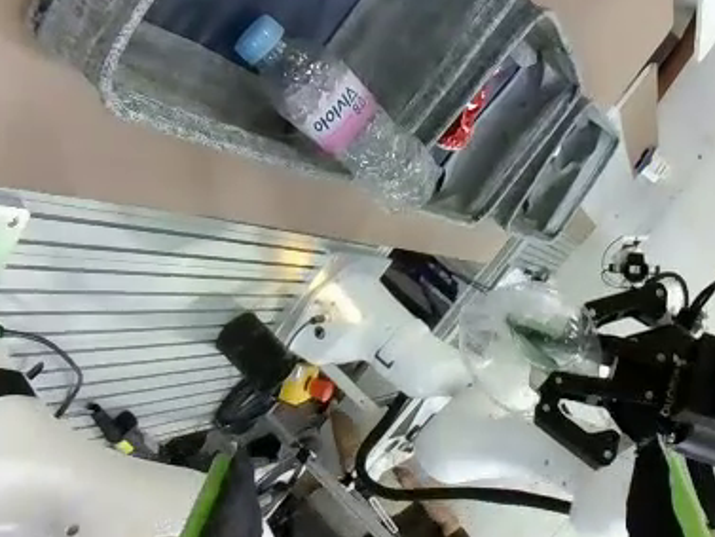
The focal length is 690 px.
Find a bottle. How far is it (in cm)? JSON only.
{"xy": [315, 93], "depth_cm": 41.8}
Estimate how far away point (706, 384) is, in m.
0.367
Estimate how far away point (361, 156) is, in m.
0.452
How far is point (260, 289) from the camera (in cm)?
102.3
